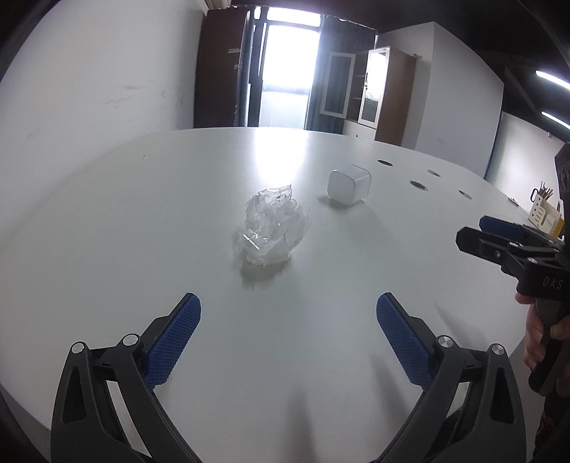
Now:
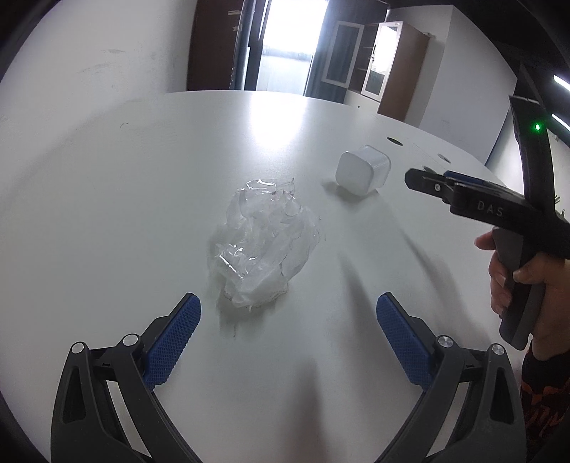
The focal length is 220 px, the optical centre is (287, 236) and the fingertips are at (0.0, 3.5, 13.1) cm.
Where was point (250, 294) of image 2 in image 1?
[264, 259]
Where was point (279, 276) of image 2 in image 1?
[284, 247]
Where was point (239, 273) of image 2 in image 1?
[256, 247]
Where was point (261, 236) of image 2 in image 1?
[270, 225]
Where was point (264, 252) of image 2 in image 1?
[272, 236]
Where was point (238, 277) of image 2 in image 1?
[255, 249]
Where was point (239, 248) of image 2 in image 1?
[255, 234]
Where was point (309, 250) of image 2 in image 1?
[303, 233]
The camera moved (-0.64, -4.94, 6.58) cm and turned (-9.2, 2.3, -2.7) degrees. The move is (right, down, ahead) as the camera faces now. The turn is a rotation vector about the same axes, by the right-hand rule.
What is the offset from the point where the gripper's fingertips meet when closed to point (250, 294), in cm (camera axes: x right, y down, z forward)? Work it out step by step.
Match in image 1: (264, 259)
Lens distortion: small
Without the rotation = (264, 259) rotated by (9.2, -2.3, 2.7) degrees = (255, 222)
Disparity in y = 222 − 294 = -72 px
Pixels from centre = 222 − 236 = -14 px
Depth = (focal length × move down − pixels from centre × move ahead) ÷ disparity = (220 × (-4.94) − (-14) × 6.58) ÷ (-72) = (-1086.8 − (-92.12)) ÷ (-72) = -994.68 ÷ (-72) = 13.8 cm
Right of the camera = (x − centre x) × depth ÷ focal length = (250 − 287) × 13.8 ÷ 220 = -2.3 cm
Down from the camera = (y − centre y) × depth ÷ focal length = (294 − 236) × 13.8 ÷ 220 = 3.6 cm
Offset = (right, down, depth) − fingertips = (-2.3, 3.6, 13.8) − (0.0, 3.5, 13.1) = (-2.3, 0.1, 0.7) cm
Would closing now pinch that exact spot? maybe
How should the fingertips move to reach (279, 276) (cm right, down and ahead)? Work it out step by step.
Match in image 1: (284, 247)
Lens distortion: small
Without the rotation = (284, 247) rotated by (9.2, -2.3, 2.7) degrees = (275, 211)
Disparity in y = 211 − 276 = -65 px
Pixels from centre = 211 − 236 = -25 px
Depth = (focal length × move down − pixels from centre × move ahead) ÷ disparity = (220 × (-4.94) − (-25) × 6.58) ÷ (-65) = (-1086.8 − (-164.5)) ÷ (-65) = -922.3 ÷ (-65) = 14.2 cm
Right of the camera = (x − centre x) × depth ÷ focal length = (279 − 287) × 14.2 ÷ 220 = -0.5 cm
Down from the camera = (y − centre y) × depth ÷ focal length = (276 − 236) × 14.2 ÷ 220 = 2.6 cm
Offset = (right, down, depth) − fingertips = (-0.5, 2.6, 14.2) − (0.0, 3.5, 13.1) = (-0.5, -0.9, 1.1) cm
Would closing now pinch that exact spot? maybe
